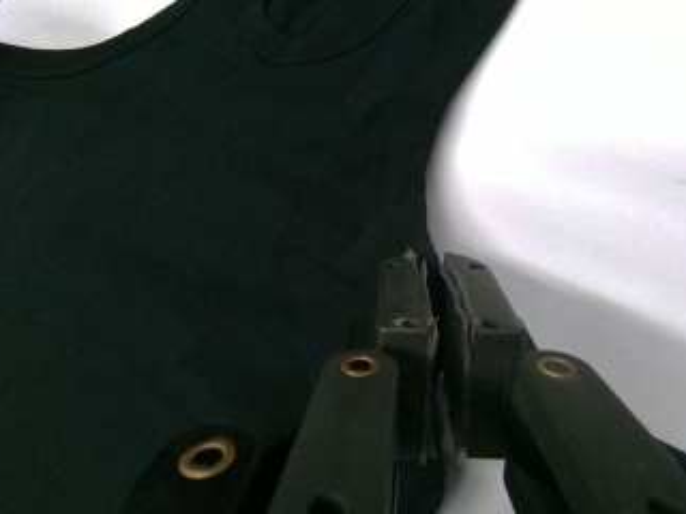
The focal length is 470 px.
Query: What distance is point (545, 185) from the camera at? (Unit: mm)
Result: 141 mm
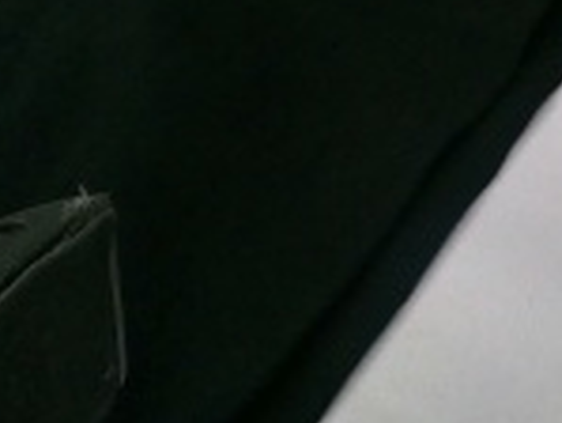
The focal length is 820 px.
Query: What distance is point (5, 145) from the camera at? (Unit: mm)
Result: 256 mm
